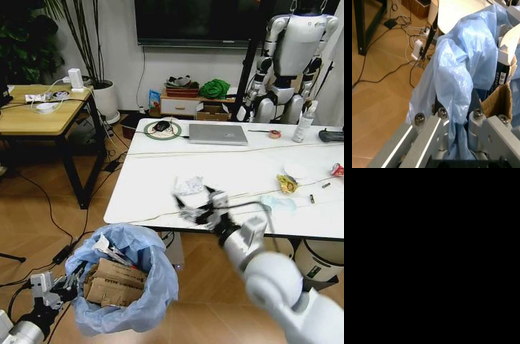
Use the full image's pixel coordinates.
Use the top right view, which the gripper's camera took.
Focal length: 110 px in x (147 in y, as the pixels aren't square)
Between point (363, 111) and point (410, 10), the nearer to the camera turns out to be point (363, 111).
Along the viewing axis, point (406, 32) lies beyond point (354, 59) by 48 cm.
The distance between the lens and point (376, 77) is 105 cm.
Point (368, 9) lies at roughly 150 cm from the camera.
